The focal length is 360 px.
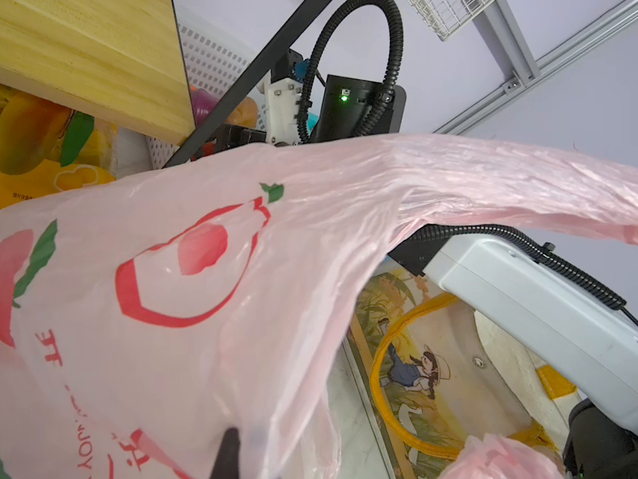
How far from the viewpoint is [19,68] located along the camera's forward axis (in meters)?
0.167

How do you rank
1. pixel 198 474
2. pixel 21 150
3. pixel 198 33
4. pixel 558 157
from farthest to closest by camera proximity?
pixel 198 33 > pixel 21 150 > pixel 558 157 > pixel 198 474

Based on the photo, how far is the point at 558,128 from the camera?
0.810m

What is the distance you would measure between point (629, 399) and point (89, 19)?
17.45 inches

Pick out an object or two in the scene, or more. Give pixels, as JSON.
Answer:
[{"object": "pink bag", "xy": [85, 350]}]

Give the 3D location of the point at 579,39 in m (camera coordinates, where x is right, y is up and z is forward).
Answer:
(0.466, 0.344, 0.786)

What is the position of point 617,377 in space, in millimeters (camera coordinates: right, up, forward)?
(202, -90, 301)

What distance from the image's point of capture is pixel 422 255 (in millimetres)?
321

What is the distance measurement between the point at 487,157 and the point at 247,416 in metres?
0.119

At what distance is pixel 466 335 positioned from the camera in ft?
1.498

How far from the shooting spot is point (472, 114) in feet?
2.899

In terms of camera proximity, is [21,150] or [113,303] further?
[21,150]

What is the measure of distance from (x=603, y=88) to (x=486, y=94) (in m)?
0.182

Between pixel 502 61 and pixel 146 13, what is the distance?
2.358 ft

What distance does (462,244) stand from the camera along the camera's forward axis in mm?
305

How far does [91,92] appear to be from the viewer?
0.198 m

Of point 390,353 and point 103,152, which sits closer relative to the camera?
point 103,152

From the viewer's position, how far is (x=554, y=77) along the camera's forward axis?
0.824m
